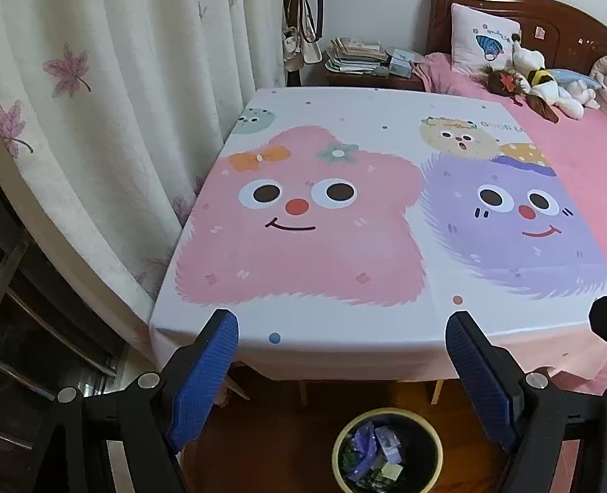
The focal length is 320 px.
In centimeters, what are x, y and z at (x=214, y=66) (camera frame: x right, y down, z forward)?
(-21.0, -39.7, 61.7)

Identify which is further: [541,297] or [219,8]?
[219,8]

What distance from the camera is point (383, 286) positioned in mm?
395

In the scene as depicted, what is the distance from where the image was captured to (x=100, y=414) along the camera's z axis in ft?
0.240

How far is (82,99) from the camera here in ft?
0.893

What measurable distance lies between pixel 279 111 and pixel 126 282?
1.648 feet

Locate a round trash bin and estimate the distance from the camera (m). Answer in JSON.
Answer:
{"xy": [388, 456], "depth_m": 0.632}

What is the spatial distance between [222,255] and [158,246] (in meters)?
0.148

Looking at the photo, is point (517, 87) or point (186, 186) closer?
point (186, 186)

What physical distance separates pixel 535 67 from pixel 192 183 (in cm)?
149.2

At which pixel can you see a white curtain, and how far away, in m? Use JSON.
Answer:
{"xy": [95, 86], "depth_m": 0.275}

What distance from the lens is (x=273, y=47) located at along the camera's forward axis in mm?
1006

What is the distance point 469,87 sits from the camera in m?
1.073

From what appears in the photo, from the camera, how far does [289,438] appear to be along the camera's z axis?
0.833m

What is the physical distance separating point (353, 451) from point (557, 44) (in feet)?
6.823

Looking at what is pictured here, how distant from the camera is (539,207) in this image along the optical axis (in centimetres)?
44.6

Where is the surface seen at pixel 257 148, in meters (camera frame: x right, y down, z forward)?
(-0.092, -0.190, 0.599)

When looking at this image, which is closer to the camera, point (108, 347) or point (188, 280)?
point (188, 280)

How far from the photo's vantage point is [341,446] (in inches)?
23.89
